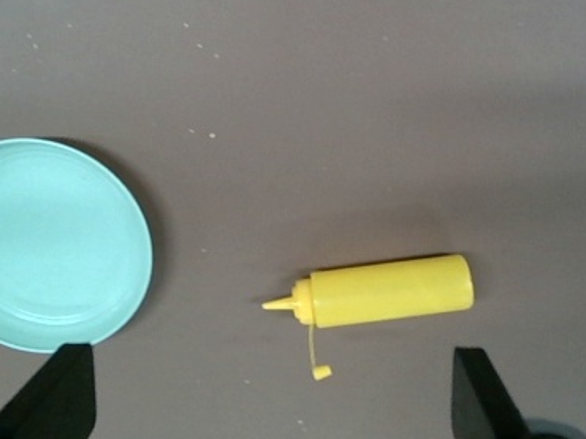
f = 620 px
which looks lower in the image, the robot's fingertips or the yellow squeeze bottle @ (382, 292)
the robot's fingertips
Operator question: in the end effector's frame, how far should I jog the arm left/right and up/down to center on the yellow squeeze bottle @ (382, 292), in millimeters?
66 to the right, 112 down
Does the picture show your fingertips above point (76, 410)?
yes
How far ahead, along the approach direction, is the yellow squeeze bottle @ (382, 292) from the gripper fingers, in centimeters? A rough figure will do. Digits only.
34
